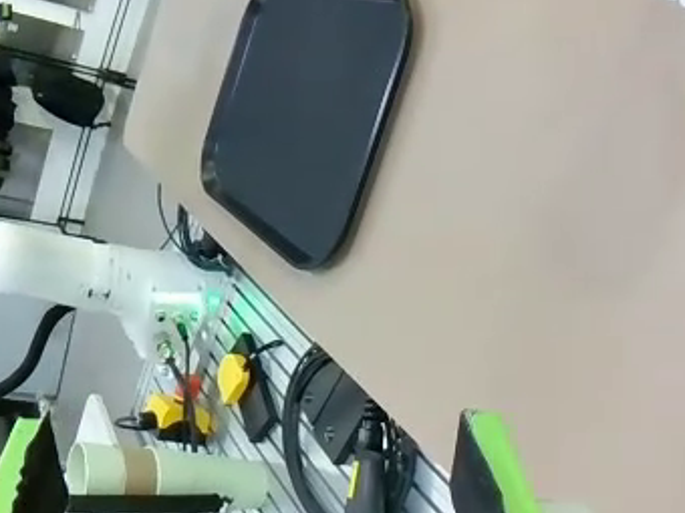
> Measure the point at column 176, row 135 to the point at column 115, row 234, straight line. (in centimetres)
~315.3 cm
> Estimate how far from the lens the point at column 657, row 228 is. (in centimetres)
Looks like 37.5 cm.
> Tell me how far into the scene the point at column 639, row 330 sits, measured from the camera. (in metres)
Somewhere near 0.376 m.
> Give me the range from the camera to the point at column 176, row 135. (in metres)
It's roughly 0.997 m from the lens.
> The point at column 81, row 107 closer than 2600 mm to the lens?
no
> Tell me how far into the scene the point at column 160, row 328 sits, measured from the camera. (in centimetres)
It's roughly 111.1 cm from the lens.
